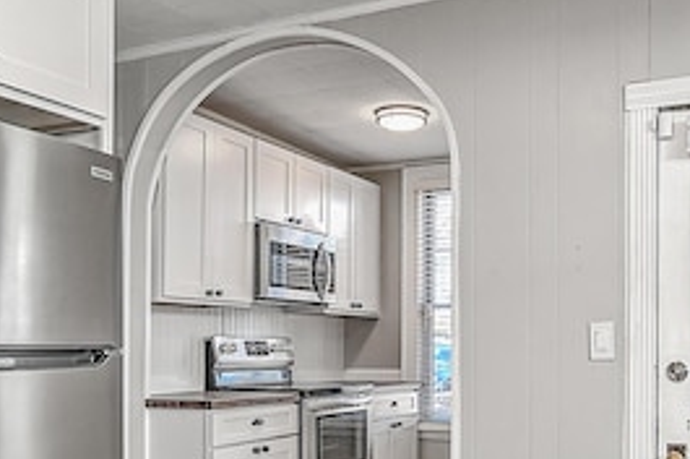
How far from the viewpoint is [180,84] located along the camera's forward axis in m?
3.90

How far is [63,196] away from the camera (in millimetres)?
2341

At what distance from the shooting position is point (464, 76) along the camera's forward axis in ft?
10.4

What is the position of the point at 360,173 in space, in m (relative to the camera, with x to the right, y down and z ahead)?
(0.13, -0.38, 6.28)

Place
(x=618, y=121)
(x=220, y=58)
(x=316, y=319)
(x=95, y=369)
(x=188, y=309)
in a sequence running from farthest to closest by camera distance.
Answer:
(x=316, y=319) > (x=188, y=309) > (x=220, y=58) > (x=618, y=121) > (x=95, y=369)

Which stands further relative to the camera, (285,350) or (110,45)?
(285,350)

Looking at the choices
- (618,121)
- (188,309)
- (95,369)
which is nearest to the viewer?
(95,369)

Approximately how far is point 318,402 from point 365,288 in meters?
1.48

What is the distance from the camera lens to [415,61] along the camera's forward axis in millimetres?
3293

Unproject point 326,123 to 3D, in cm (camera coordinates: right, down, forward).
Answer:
(-9, -60, 519)

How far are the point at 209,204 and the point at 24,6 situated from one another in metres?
1.91

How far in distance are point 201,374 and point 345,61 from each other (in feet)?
5.90

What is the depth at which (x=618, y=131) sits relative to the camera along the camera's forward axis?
9.26ft

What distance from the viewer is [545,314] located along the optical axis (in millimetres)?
2882

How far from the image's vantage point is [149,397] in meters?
3.99

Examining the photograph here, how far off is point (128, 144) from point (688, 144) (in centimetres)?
242

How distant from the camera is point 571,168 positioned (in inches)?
114

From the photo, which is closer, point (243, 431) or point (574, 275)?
point (574, 275)

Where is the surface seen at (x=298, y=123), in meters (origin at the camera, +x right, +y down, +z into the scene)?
(-0.26, -0.60, 5.25)

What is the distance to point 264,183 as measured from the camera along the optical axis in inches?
191

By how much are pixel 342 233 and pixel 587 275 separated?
9.50ft

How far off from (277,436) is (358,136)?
6.77 ft

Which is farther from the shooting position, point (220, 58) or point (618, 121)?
point (220, 58)
